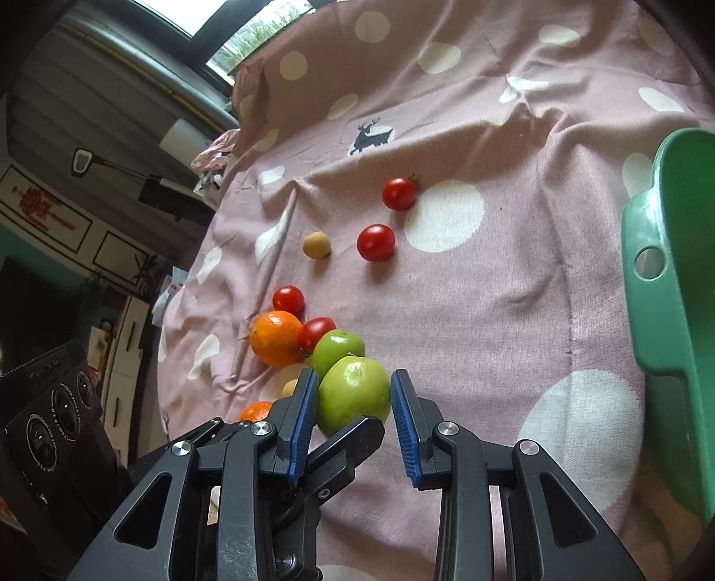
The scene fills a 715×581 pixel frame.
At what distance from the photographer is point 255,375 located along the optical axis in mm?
225

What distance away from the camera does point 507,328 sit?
0.139 metres

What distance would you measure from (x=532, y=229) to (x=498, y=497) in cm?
15.2

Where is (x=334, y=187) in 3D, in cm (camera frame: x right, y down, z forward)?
(-2.2, -12.2, 26.2)

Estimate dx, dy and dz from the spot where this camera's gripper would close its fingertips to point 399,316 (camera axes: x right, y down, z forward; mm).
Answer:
(28, -30, 59)

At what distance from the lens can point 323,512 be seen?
0.121m

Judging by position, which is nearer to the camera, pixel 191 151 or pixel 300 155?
pixel 300 155

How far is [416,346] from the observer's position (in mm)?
171

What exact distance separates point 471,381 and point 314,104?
54.7 cm

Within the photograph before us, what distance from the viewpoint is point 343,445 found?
0.094 m

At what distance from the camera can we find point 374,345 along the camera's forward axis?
7.48 inches

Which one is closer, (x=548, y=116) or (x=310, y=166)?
(x=548, y=116)

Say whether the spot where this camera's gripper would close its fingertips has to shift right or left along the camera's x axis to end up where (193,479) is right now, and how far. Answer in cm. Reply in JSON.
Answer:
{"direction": "left", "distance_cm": 4.7}

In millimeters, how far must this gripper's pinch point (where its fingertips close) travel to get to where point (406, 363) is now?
51

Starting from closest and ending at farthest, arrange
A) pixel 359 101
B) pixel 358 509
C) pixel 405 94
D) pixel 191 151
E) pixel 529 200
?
pixel 358 509
pixel 529 200
pixel 405 94
pixel 359 101
pixel 191 151

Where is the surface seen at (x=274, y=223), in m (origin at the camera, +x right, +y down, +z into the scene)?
(-0.104, -0.106, 0.328)

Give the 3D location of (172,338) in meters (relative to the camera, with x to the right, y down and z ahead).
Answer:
(-0.311, 0.053, 0.389)

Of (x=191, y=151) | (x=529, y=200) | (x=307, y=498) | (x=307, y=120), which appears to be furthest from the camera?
(x=191, y=151)

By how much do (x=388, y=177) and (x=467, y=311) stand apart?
0.147m

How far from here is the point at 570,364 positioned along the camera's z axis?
10.0cm

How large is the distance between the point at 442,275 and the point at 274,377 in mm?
162

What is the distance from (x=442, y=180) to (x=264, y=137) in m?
0.486

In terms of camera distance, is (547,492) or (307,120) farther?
(307,120)

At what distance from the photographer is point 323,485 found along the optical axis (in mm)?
81

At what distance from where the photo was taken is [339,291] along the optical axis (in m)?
0.230

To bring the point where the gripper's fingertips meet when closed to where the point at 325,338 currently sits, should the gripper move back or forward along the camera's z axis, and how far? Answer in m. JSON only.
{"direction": "forward", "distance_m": 0.047}

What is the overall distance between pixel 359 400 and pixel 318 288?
0.496ft
